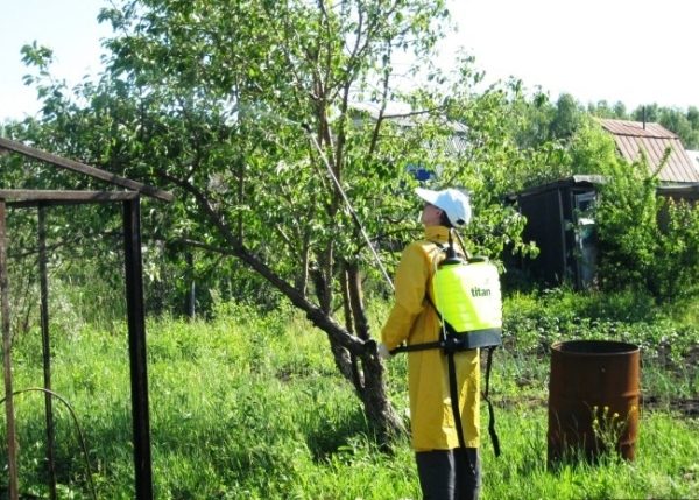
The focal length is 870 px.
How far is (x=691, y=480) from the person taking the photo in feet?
15.6

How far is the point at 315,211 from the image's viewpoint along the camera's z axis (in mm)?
5988

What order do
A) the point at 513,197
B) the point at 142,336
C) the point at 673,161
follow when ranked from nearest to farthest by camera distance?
the point at 142,336 < the point at 513,197 < the point at 673,161

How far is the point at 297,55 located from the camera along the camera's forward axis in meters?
6.05

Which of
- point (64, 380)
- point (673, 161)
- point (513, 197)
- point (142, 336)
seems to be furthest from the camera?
point (673, 161)

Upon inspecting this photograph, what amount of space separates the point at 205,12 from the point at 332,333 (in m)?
2.39

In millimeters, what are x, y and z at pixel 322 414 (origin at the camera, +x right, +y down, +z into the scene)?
(-212, 1269, 6738)

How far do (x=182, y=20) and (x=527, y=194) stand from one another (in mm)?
11428

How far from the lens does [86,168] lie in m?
4.75

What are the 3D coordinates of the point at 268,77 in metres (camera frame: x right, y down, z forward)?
(-0.56, -1.18, 5.99)

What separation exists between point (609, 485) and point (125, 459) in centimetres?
353

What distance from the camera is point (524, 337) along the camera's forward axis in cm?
984

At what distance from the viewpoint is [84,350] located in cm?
1053

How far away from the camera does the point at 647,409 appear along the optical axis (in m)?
6.66

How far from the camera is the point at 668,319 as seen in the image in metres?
11.3

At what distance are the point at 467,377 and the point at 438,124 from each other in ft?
9.18

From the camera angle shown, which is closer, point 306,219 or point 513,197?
point 306,219

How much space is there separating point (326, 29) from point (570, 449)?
315 centimetres

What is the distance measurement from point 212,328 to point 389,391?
502cm

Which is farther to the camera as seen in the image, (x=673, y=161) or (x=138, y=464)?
(x=673, y=161)

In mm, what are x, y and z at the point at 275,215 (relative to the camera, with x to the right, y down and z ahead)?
(-488, -230, 5746)

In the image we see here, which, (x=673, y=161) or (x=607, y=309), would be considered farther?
(x=673, y=161)

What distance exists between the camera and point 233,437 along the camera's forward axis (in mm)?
6410
